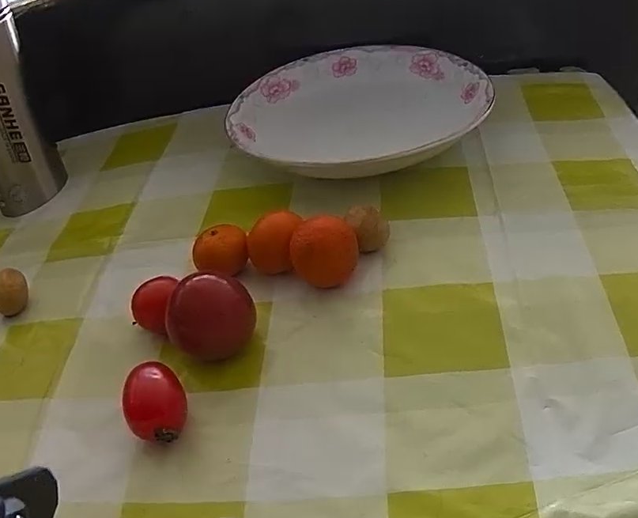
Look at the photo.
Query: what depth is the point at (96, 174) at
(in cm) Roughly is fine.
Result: ~45cm
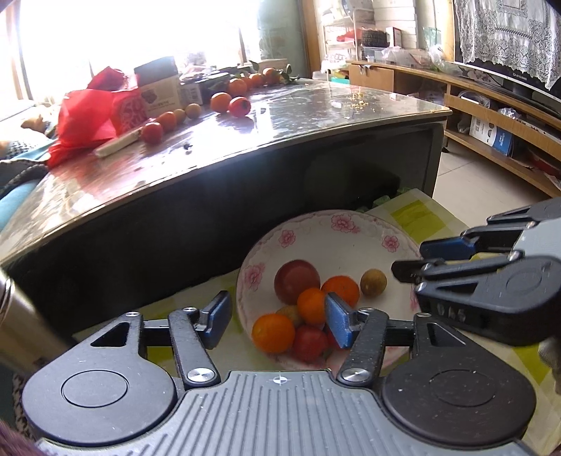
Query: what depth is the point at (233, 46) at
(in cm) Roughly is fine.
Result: ~202cm
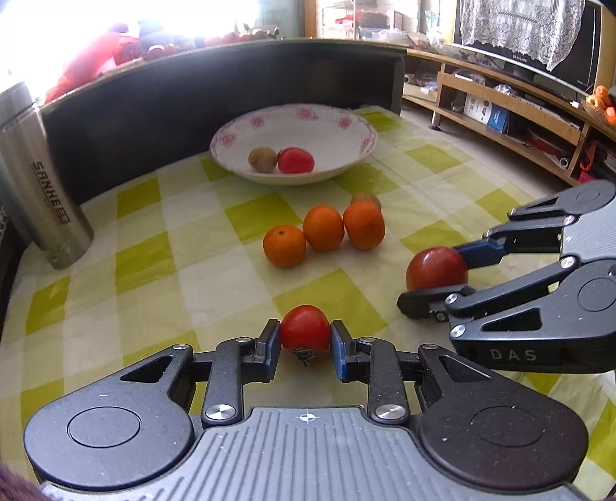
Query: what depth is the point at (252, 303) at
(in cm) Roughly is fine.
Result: ~19cm
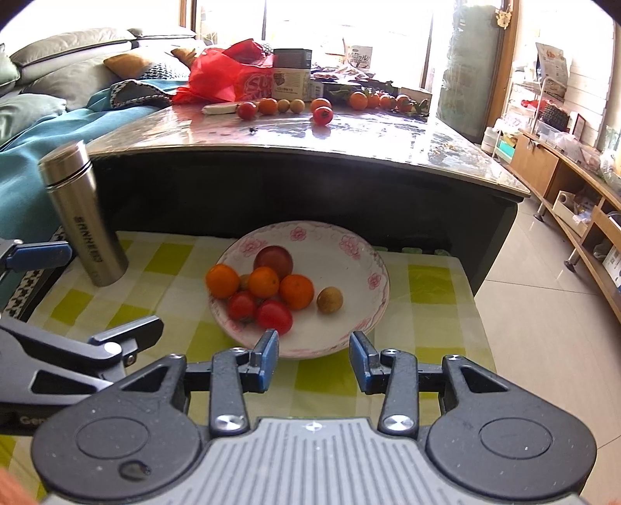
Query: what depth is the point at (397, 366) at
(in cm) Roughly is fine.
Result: ~9cm
